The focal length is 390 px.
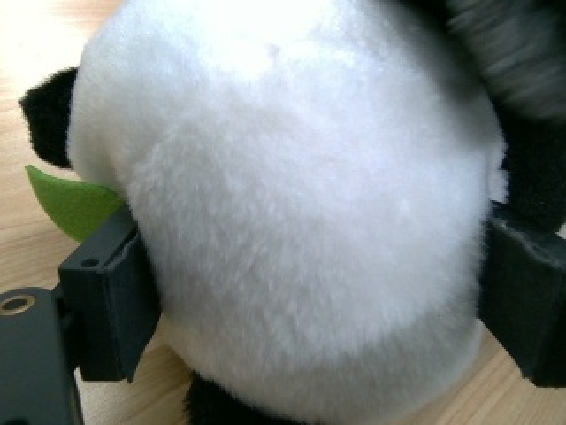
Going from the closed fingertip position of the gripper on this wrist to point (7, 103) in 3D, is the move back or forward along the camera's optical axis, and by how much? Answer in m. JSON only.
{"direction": "forward", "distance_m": 0.065}

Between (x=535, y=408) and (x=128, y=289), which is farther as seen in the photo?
(x=535, y=408)

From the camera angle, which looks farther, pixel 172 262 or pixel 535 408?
pixel 535 408

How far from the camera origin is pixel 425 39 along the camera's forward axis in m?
0.087

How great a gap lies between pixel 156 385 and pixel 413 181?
103mm

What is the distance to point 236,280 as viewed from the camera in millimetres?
79

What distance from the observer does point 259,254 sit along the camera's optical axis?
0.247 ft

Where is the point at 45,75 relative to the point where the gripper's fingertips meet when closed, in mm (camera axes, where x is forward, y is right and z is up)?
(85, -133, 81)

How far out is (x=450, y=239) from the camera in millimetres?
76

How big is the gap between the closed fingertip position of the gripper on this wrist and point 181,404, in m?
0.068

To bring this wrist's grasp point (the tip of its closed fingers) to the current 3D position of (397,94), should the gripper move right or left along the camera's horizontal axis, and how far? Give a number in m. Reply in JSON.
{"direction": "right", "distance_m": 0.019}

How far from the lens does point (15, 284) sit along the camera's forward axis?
0.130 meters

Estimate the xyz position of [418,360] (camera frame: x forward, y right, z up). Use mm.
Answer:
(86, 30, -33)

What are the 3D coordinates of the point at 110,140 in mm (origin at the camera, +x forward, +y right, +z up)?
(79, -36, 15)

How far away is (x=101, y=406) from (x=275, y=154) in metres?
0.099

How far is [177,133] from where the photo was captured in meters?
0.081

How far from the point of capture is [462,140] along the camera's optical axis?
0.089m

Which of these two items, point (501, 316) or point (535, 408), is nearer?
point (501, 316)

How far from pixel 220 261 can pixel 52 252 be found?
9.7cm

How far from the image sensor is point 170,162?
7.6 centimetres

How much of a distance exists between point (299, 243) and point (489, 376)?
140 millimetres

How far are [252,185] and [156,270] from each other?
1.03 inches

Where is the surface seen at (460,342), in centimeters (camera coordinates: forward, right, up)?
(7.9, 3.6, -2.7)

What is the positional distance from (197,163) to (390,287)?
0.155 feet

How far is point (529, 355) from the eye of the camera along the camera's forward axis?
2.81 inches
